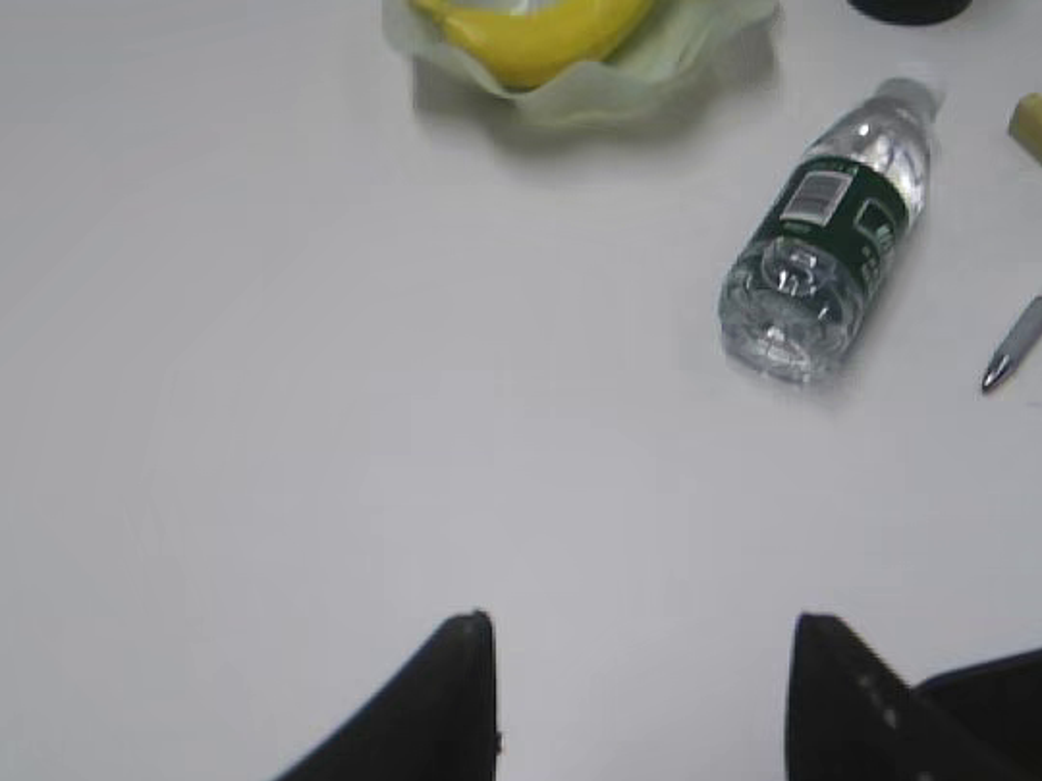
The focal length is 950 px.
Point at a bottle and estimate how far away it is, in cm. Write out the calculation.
Location: (826, 242)
Opposite edges: (778, 196), (897, 256)
Size in pixels = sqrt((897 - 778)^2 + (256 - 196)^2) = 133 px
Actual size: about 5.7 cm
Depth = focal length * actual size / size in pixels = 950 * 5.7 / 133 = 40.7 cm
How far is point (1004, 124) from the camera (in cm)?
49.3
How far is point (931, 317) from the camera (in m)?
0.428
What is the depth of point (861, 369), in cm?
41.4
